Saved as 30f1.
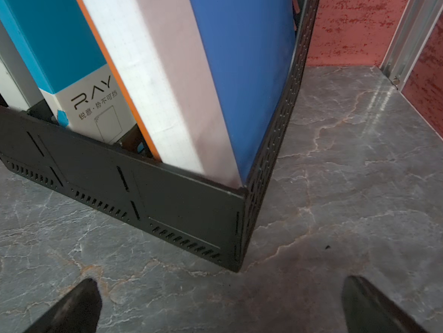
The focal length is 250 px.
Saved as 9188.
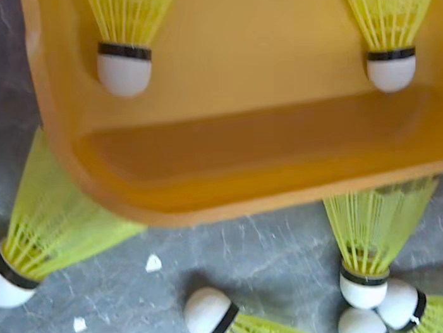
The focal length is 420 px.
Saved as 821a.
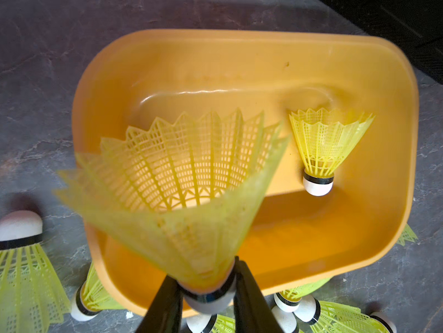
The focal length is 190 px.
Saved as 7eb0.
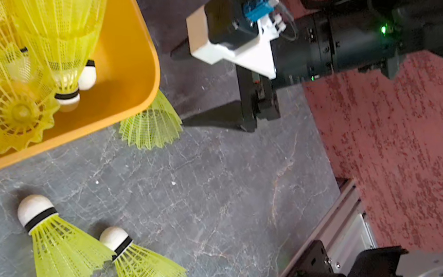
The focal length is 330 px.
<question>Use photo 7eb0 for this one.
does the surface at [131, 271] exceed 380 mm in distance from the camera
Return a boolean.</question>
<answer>False</answer>
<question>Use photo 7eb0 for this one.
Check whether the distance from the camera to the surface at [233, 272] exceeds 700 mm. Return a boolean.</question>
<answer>False</answer>
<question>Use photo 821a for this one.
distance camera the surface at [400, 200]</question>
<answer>172 mm</answer>
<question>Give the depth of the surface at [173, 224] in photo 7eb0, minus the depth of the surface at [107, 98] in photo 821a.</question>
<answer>248 mm</answer>
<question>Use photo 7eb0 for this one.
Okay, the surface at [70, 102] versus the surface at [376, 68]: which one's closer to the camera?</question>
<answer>The surface at [70, 102]</answer>
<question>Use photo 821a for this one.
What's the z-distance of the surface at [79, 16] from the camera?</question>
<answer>138 mm</answer>
